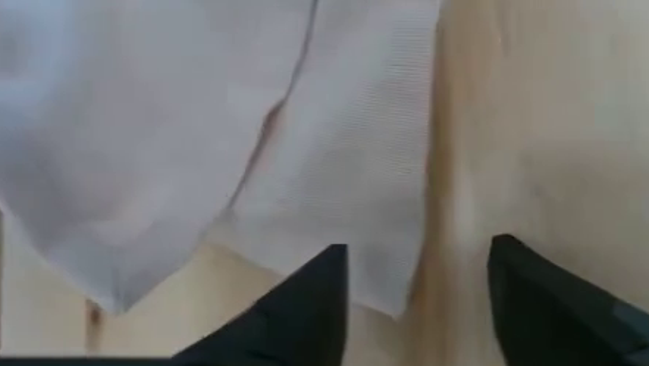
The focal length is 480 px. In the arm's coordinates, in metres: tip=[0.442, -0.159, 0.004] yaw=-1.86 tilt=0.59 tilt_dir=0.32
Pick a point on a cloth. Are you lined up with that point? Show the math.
Cloth: pixel (165, 66)
Going straight down, the gripper lands at: (416, 267)
Error right in the image ≈ -0.073 m
Error up in the image ≈ 0.056 m
Image right, in the arm's axes = (cos(yaw), sin(yaw)) = (cos(-1.86), sin(-1.86)) = (-0.285, -0.958)
Image up, in the arm's axes = (-sin(yaw), cos(yaw)) = (0.958, -0.285)
Move = error right * image right + error up * image up = -0.073 * (-0.285, -0.958) + 0.056 * (0.958, -0.285) = (0.074, 0.054) m
Target = tip + move = (0.442, -0.159) + (0.074, 0.054) = (0.516, -0.105) m
Length of the move = sqrt(0.074^2 + 0.054^2) = 0.092 m
Lined up (within 0.02 m)? 0.092 >= 0.02, so no
